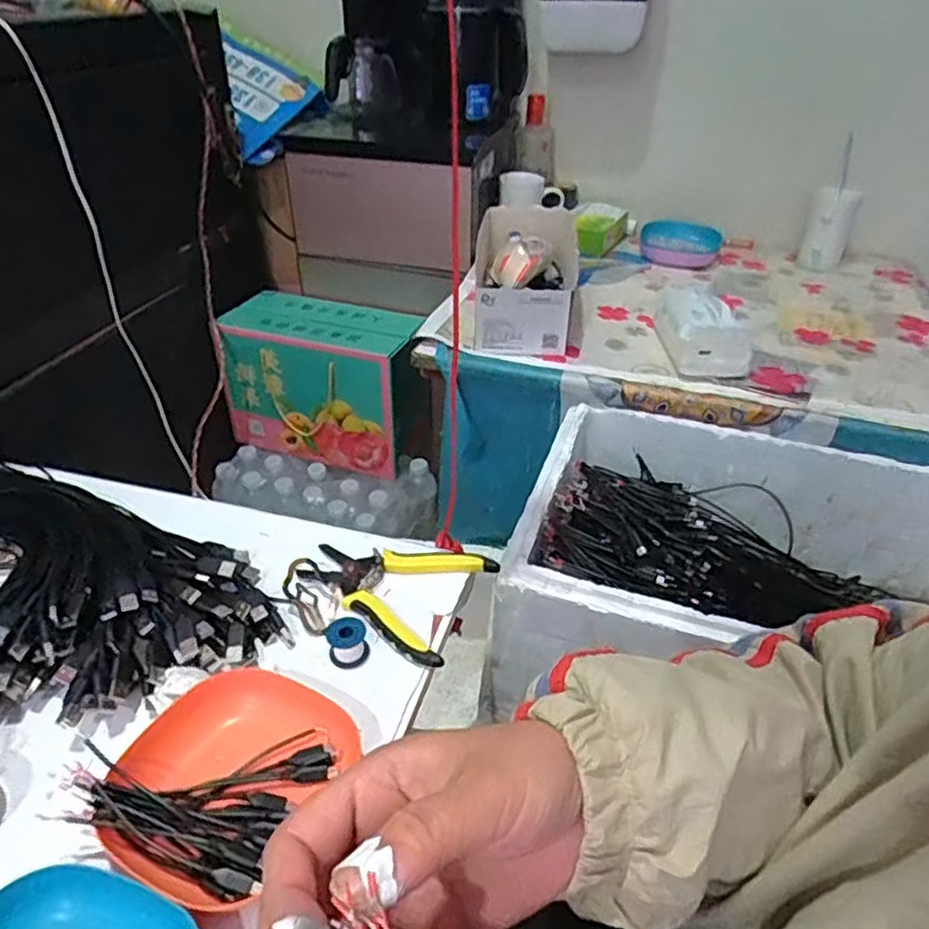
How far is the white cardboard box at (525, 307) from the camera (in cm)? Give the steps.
Endpoints: (528, 206), (528, 356)
Physical size ~ 21.3 cm
Size in the image = 356 - 206 = 150 px
Focal length ~ 690 px
Depth = focal length * physical size / size in the image = 690 * 21.3 / 150 = 98.0 cm
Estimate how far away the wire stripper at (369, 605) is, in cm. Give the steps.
Endpoints: (284, 591), (498, 564)
Physical size ~ 18.3 cm
Size in the image = sqrt((498 - 284)**2 + (591 - 564)**2) = 216 px
Depth = focal length * physical size / size in the image = 690 * 18.3 / 216 = 58.5 cm
